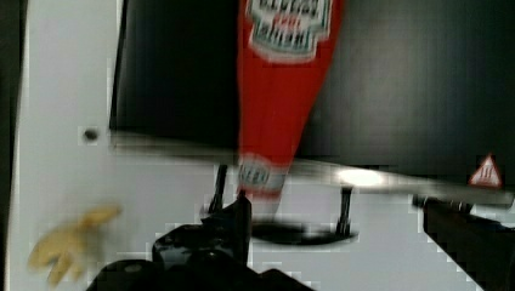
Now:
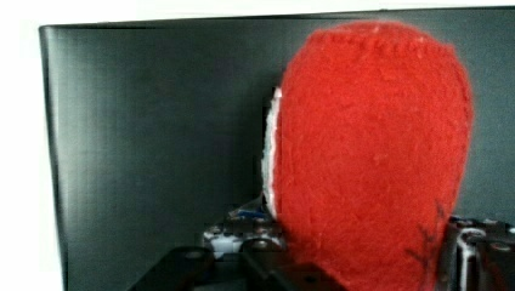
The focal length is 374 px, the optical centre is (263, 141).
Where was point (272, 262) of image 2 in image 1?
on the gripper
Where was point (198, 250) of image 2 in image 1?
on the gripper
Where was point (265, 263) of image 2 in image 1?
on the gripper
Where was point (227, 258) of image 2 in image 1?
on the gripper
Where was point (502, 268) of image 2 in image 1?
on the gripper
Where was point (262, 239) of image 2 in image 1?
on the gripper
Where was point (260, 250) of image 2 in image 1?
on the gripper
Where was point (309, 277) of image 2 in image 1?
on the gripper
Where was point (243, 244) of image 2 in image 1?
on the gripper
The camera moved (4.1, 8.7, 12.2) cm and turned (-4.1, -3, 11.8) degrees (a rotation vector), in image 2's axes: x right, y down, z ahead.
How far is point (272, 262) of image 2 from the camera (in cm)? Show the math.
Match in image 1: it moves with the camera, so can't triangulate
Depth ≈ 9.8 cm
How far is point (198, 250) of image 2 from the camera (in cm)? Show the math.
Match in image 1: it moves with the camera, so can't triangulate
Depth ≈ 10.4 cm
